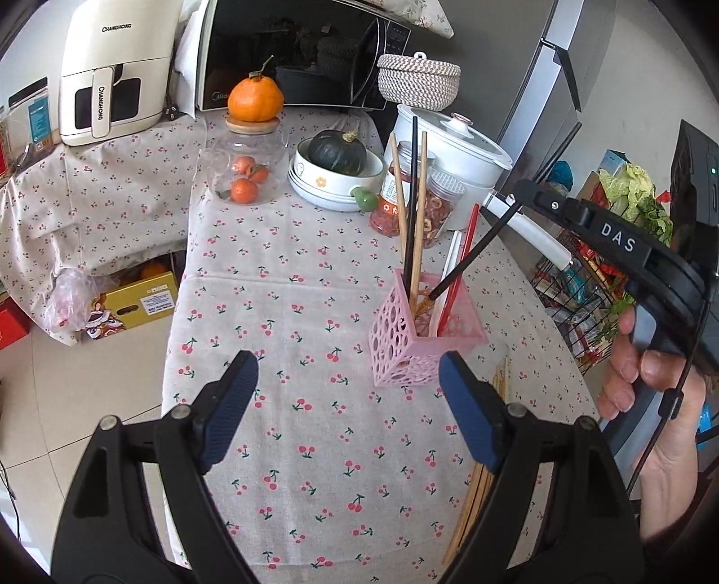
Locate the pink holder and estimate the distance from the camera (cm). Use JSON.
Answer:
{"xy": [422, 341], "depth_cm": 19.9}

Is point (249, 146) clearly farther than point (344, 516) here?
Yes

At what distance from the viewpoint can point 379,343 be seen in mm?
273

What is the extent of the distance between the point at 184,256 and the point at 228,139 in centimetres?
33.0

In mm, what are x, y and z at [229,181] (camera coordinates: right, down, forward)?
(-179, -153, 373)

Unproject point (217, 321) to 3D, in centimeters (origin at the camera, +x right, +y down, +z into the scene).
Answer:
(-13.5, 4.1, 26.4)

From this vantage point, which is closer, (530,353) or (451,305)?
(451,305)

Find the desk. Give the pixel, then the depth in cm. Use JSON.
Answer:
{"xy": [279, 315], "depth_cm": 29.1}

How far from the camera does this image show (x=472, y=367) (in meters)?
0.311

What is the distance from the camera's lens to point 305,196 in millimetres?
422

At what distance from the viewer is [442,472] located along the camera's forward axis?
21.4 centimetres

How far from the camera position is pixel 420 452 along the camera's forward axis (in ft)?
0.744

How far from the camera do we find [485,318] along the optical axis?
37.7 centimetres

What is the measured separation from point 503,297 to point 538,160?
661 millimetres

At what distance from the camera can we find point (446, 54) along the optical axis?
1.770 feet

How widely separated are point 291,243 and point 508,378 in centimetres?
34.9

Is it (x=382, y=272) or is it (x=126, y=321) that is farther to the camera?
(x=126, y=321)

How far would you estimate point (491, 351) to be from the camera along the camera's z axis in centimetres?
33.6

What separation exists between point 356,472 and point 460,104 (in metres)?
0.818
